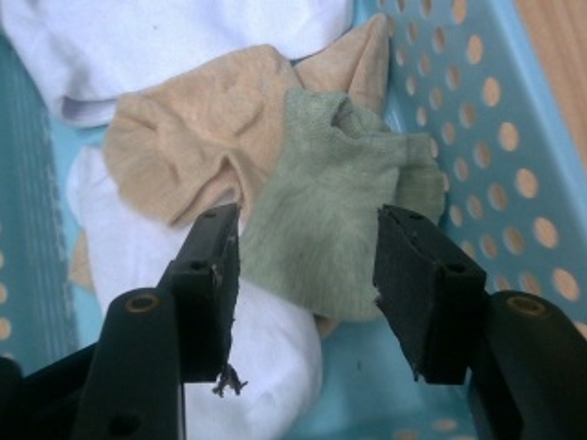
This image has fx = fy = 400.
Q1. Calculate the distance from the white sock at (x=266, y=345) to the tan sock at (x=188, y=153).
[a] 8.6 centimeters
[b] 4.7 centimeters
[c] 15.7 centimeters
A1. a

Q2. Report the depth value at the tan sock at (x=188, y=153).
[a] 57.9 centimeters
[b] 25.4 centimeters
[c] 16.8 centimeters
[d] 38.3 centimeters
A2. c

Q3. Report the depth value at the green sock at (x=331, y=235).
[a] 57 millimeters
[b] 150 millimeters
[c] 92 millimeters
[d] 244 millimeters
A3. b

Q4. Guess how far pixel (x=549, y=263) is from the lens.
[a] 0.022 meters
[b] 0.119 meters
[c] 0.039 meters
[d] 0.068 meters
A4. b

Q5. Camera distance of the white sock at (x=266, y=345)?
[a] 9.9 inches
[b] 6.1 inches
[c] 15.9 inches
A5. b

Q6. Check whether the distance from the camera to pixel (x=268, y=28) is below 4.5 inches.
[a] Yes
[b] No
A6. b

